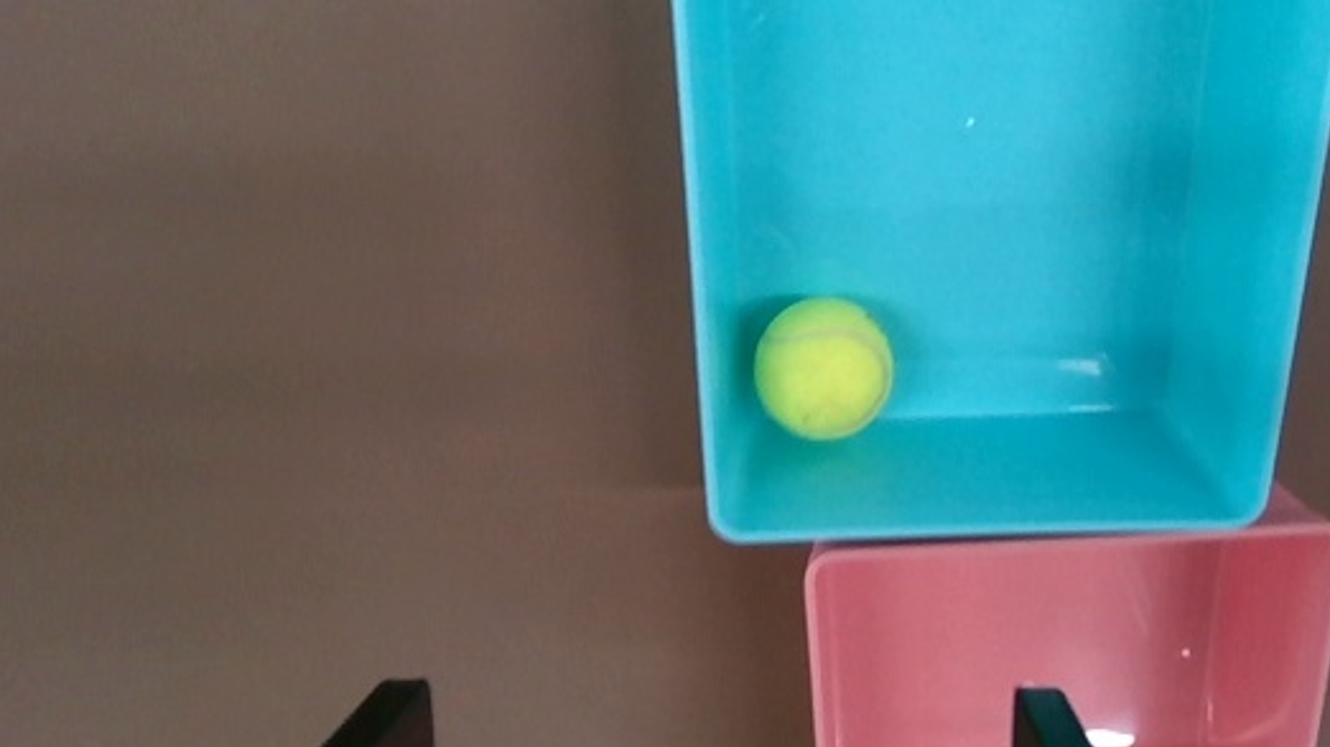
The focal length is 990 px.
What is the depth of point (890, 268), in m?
0.49
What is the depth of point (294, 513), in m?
0.54
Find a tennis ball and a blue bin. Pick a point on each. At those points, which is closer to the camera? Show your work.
Tennis ball: pixel (821, 365), depth ~ 44.4 cm
Blue bin: pixel (694, 118), depth ~ 35.5 cm
Comparison: 35.5 < 44.4
Closer to the camera: blue bin
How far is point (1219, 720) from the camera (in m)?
0.57
